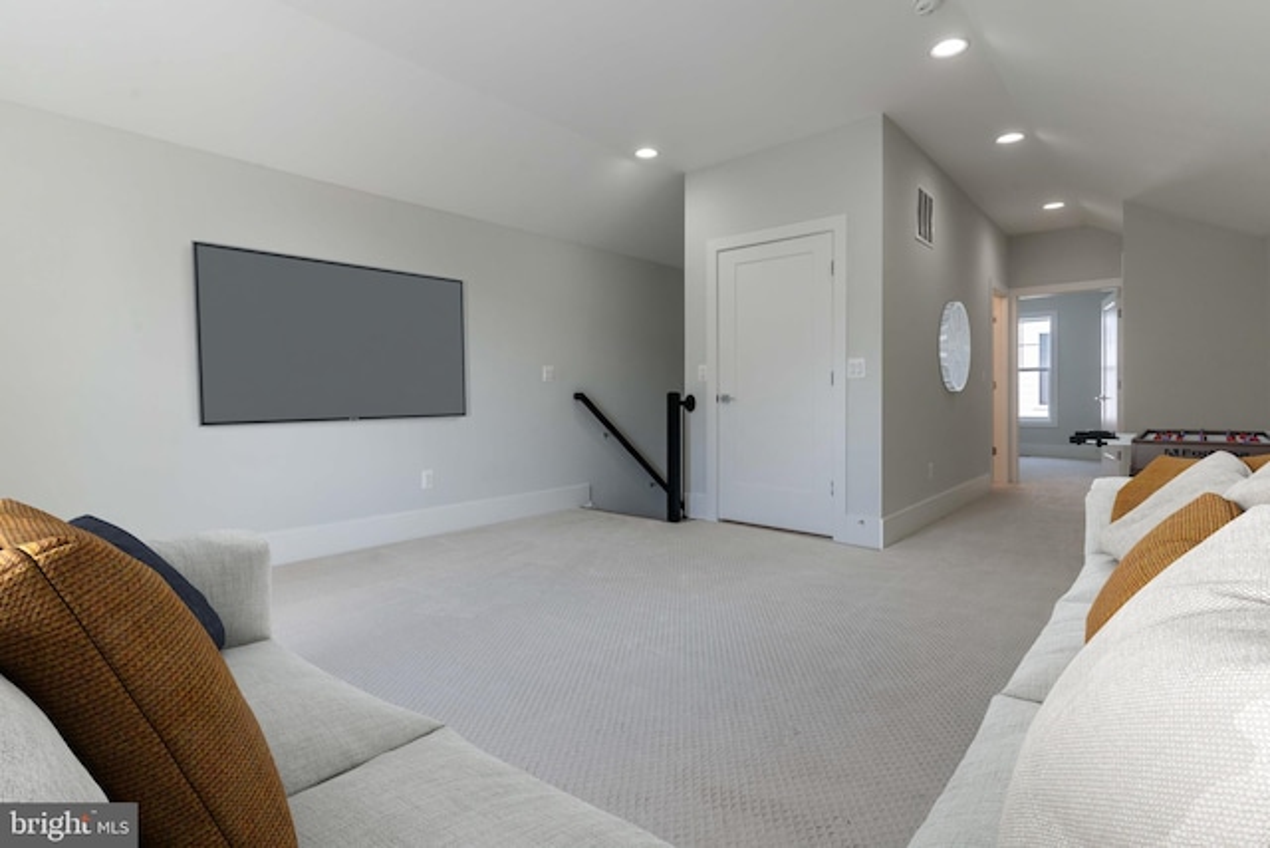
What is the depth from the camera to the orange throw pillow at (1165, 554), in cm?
112.2
